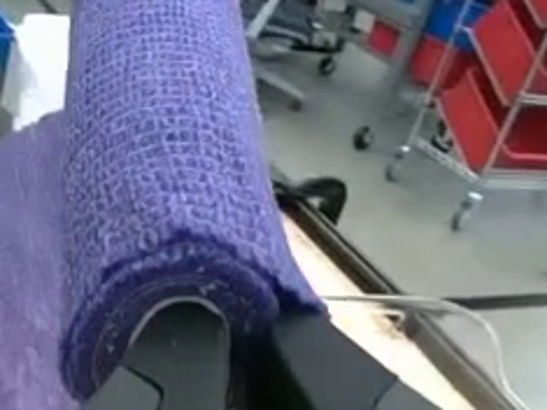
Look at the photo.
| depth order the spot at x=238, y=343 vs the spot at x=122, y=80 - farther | spot at x=122, y=80 |
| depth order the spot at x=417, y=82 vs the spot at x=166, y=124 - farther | spot at x=417, y=82 |
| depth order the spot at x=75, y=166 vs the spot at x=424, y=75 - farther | spot at x=424, y=75 |
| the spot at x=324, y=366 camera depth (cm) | 7.8 |
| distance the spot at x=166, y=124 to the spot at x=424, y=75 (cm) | 351.2 |
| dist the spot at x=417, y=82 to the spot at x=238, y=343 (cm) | 357.9 |
